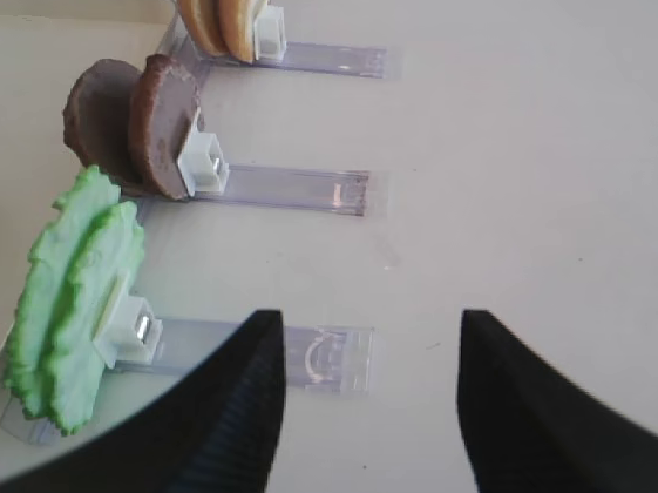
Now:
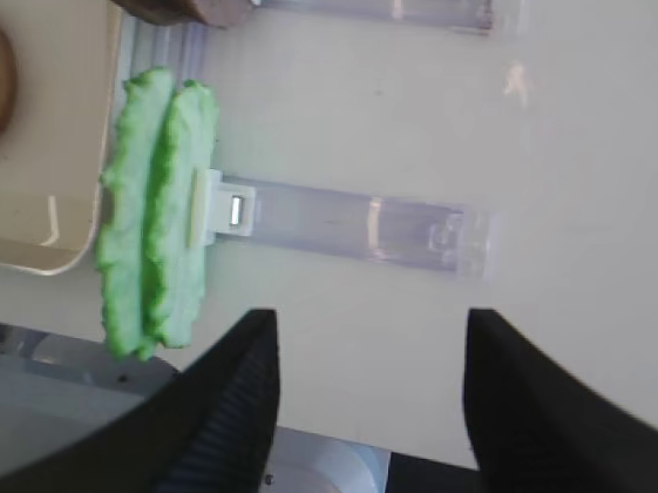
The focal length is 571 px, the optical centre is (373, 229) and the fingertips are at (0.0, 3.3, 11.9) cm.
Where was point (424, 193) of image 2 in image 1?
[313, 320]
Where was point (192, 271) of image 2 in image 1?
[90, 376]
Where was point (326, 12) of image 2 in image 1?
[244, 203]
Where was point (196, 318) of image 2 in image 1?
[87, 421]
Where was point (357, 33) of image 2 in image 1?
[266, 216]
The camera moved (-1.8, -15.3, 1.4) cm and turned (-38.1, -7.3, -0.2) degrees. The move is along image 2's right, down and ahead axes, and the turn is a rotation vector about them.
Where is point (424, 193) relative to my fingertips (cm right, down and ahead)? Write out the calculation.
Same point in image 1: (313, 320)
Lens distortion: small
Without the rotation = (313, 320) rotated by (38.1, 7.3, 0.2) degrees = (386, -88)
Disparity in y = -88 - 193 = -281 px
Pixels from centre = -88 - 229 = -317 px
Depth = (focal length · move down - pixels from centre · move ahead) / disparity = (571 · (-15.3) - (-317) · 1.4) / (-281) = (-8736.3 - (-443.8)) / (-281) = -8292.5 / (-281) = 29.5 cm
Right of the camera = (x - centre x) · depth / focal length = (424 - 373) · 29.5 / 571 = 2.6 cm
Down from the camera = (y - centre y) · depth / focal length = (193 - 229) · 29.5 / 571 = -1.9 cm
Offset = (right, down, depth) - fingertips = (2.6, -1.9, 29.5) - (0.0, 3.3, 11.9) = (2.6, -5.2, 17.6) cm
Between the fingers? no
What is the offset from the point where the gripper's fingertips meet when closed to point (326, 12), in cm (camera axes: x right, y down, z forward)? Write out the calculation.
Same point in image 1: (244, 203)
Lens distortion: small
Without the rotation = (244, 203) rotated by (38.1, 7.3, 0.2) degrees = (295, -256)
Disparity in y = -256 - 12 = -268 px
Pixels from centre = -256 - 229 = -485 px
Depth = (focal length · move down - pixels from centre · move ahead) / disparity = (571 · (-15.3) - (-485) · 1.4) / (-268) = (-8736.3 - (-679)) / (-268) = -8057.3 / (-268) = 30.1 cm
Right of the camera = (x - centre x) · depth / focal length = (326 - 373) · 30.1 / 571 = -2.5 cm
Down from the camera = (y - centre y) · depth / focal length = (12 - 229) · 30.1 / 571 = -11.4 cm
Offset = (right, down, depth) - fingertips = (-2.5, -11.4, 30.1) - (0.0, 3.3, 11.9) = (-2.5, -14.7, 18.2) cm
Between the fingers? no
